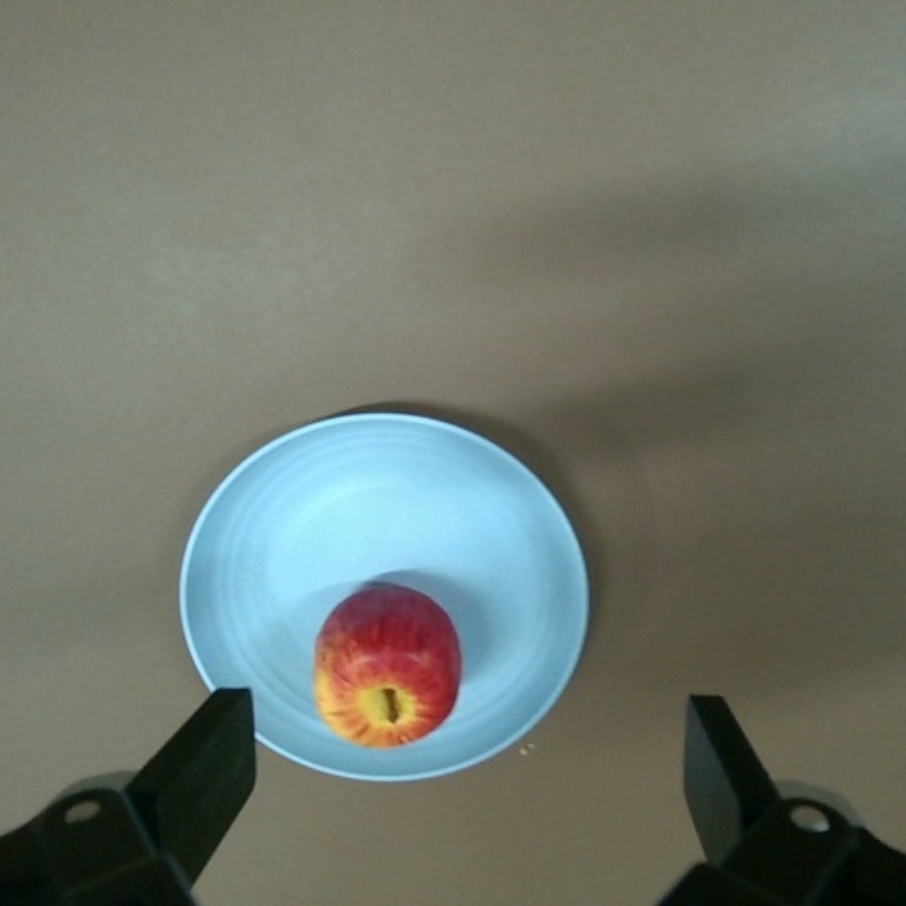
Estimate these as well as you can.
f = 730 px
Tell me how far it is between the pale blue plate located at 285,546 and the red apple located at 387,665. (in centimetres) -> 8.8cm
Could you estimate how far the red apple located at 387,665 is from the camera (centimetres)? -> 32.2cm
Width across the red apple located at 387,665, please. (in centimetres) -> 6.7cm
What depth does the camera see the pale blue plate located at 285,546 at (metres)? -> 0.368m
